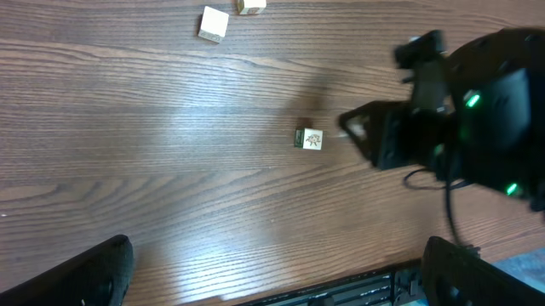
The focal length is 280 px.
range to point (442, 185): 56.0 centimeters.
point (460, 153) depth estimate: 22.7 centimeters.
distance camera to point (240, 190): 40.4 centimeters.
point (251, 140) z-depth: 40.3 centimeters.
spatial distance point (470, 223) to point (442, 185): 13.5 centimeters.
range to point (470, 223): 60.4 centimeters.
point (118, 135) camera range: 34.0 centimeters.
